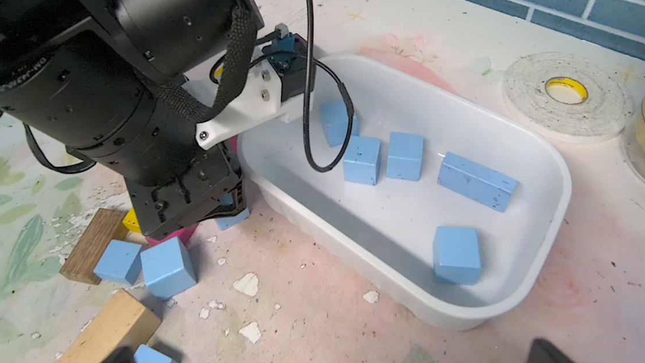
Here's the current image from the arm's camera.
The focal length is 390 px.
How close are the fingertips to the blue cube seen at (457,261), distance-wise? About 21.8 centimeters.
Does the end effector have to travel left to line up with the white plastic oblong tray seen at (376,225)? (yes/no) No.
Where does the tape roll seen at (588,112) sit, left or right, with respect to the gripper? Right.
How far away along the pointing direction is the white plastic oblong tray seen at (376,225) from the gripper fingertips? About 21.3 centimeters.
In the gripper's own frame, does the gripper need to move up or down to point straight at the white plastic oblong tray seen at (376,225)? Down.
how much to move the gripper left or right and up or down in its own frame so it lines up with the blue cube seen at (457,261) 9.7 centimeters right, 11.7 centimeters down.
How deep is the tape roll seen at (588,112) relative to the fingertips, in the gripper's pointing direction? About 30.8 centimeters.
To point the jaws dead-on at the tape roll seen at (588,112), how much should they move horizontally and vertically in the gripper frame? 26.9 centimeters right, 7.1 centimeters down.
